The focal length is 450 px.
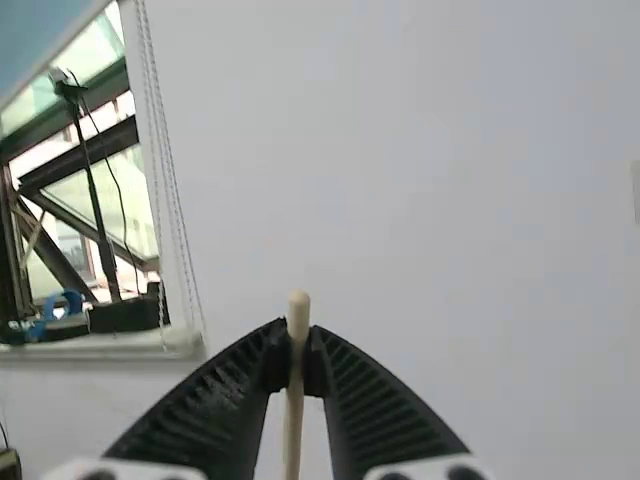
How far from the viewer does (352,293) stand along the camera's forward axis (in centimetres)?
49.4

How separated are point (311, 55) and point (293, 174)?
0.128 m

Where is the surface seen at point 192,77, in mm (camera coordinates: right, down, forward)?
(-156, -201, 580)

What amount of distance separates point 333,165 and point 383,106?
0.262 feet

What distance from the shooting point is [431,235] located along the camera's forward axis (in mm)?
438

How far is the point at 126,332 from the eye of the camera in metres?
0.747

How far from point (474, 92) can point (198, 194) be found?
1.180ft

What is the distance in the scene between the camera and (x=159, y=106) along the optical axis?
2.007 ft

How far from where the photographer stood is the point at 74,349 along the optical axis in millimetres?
795

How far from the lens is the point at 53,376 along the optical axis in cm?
85.4

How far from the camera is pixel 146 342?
0.676m

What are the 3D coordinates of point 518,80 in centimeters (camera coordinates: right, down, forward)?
(17.2, -13.1, 38.5)

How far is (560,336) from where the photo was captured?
388mm

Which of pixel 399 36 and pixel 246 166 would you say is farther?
pixel 246 166

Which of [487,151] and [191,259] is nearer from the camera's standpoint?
[487,151]

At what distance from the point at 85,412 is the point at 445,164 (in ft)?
2.482

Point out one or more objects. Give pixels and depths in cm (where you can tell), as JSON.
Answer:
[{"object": "window", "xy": [70, 189]}, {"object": "white wall", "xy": [449, 151], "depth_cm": 42.0}]

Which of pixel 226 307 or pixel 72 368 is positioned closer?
pixel 226 307
